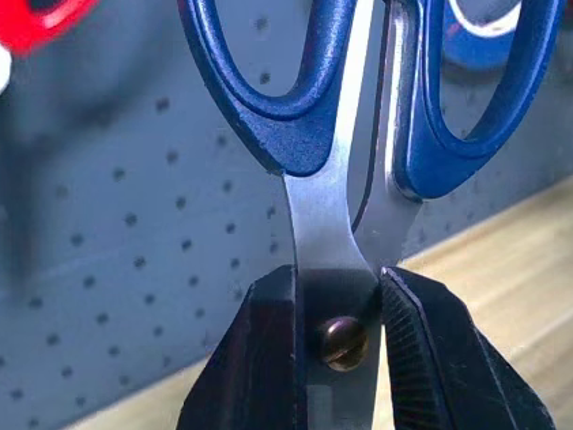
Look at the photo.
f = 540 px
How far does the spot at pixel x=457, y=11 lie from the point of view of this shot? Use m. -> The depth is 0.284 m.
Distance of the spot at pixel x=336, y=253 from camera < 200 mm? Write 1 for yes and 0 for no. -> 1
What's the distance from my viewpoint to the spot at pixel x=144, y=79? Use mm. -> Roughly 230 mm from the viewpoint.
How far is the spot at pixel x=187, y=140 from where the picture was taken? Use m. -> Somewhere near 0.256 m.
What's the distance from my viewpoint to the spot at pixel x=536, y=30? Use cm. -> Around 10.9 cm.
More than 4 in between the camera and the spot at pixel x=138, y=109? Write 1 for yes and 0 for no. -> 1
